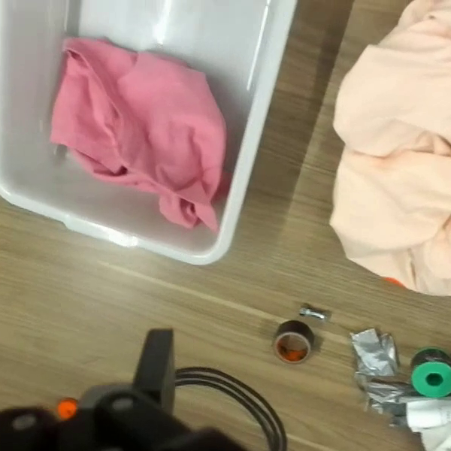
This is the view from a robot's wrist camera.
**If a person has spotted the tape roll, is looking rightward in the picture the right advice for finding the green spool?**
yes

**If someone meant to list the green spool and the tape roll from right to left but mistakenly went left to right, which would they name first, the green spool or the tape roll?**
the tape roll

